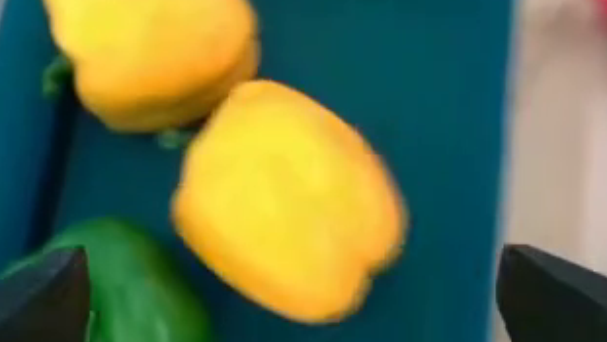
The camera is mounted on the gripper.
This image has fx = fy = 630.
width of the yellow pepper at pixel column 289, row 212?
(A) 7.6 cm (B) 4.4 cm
A
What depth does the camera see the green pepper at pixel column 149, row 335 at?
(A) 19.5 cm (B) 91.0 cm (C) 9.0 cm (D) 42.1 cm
A
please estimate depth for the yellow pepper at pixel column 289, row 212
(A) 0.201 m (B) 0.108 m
A
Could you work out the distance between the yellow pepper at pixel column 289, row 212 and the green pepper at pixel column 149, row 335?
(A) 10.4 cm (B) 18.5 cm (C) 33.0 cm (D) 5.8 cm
D
